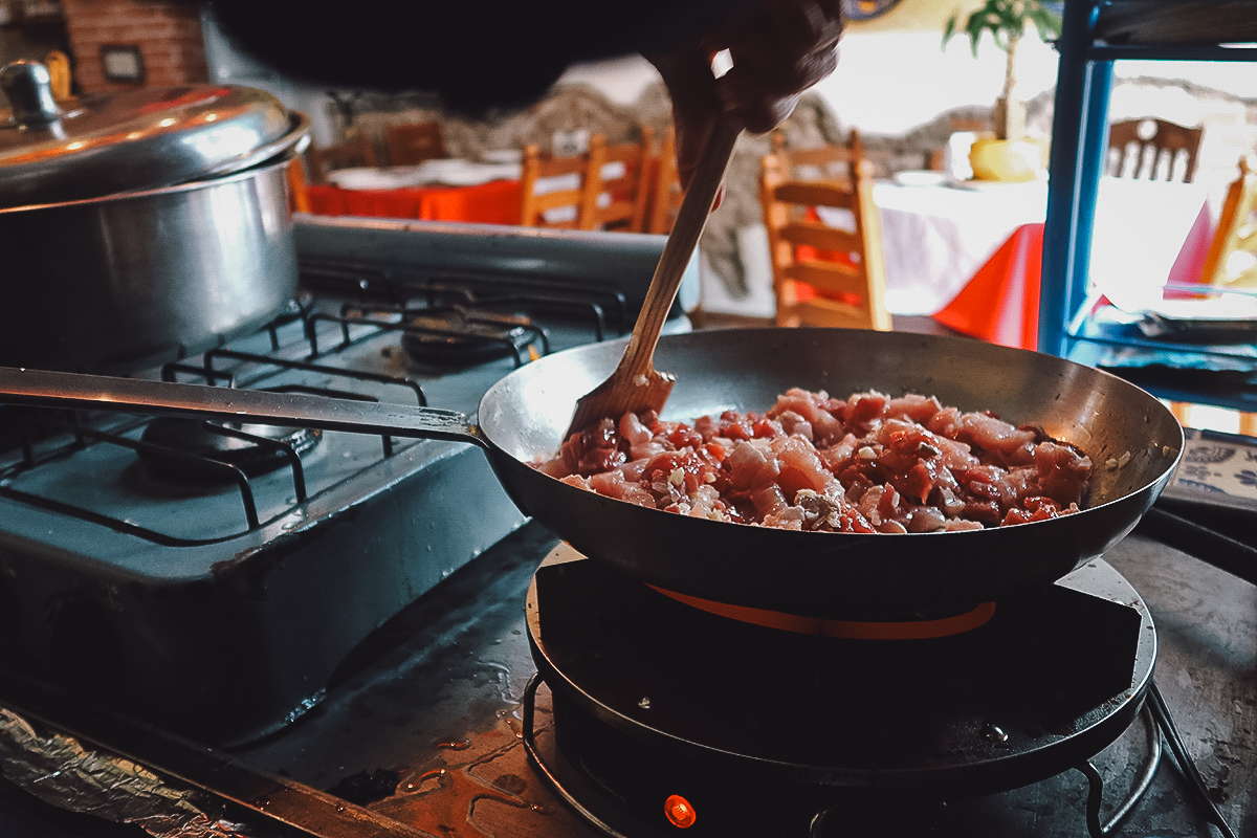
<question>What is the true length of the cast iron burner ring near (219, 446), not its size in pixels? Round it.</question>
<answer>~0.11 metres</answer>
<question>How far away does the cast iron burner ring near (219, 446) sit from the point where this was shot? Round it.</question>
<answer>~0.70 metres</answer>
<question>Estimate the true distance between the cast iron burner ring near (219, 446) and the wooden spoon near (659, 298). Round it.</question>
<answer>~0.28 metres</answer>
